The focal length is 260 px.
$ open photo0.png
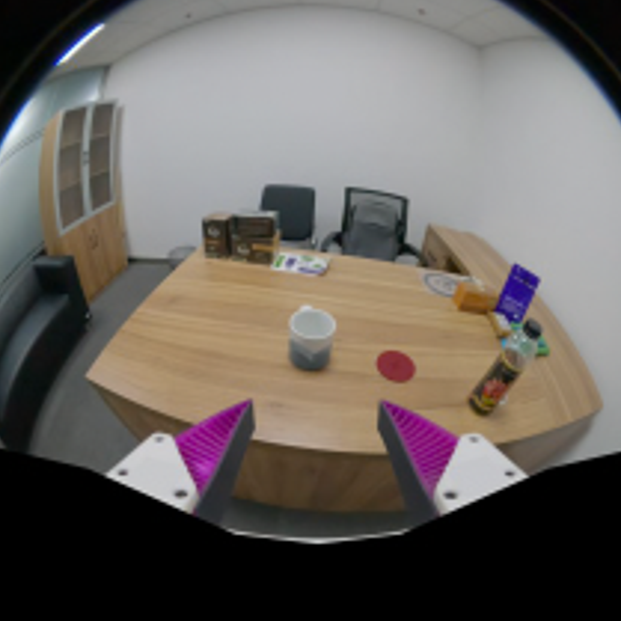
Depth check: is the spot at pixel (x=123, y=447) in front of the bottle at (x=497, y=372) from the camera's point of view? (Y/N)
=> N
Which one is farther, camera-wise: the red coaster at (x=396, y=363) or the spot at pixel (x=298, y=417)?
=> The red coaster at (x=396, y=363)
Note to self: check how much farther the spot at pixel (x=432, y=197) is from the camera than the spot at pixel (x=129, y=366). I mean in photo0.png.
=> 132.9cm
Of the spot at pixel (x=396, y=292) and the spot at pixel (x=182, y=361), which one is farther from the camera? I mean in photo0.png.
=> The spot at pixel (x=396, y=292)
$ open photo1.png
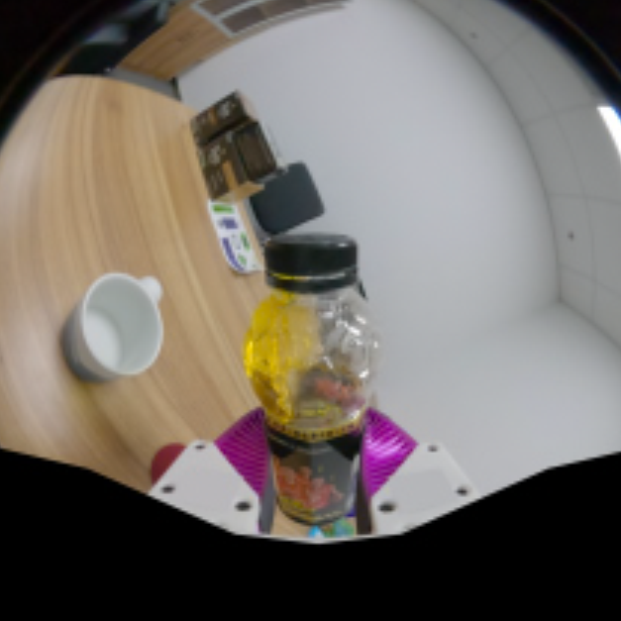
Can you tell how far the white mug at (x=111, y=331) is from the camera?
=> 21.6cm
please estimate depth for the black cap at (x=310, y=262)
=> 8.5cm
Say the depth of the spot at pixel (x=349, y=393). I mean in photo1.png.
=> 8.9cm
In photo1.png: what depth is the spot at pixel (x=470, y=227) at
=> 153.1cm
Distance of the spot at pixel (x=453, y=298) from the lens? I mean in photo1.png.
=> 172.6cm
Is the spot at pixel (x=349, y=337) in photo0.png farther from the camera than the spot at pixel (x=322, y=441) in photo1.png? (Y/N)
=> Y
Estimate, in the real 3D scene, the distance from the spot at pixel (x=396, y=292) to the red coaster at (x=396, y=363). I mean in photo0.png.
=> 31.7cm
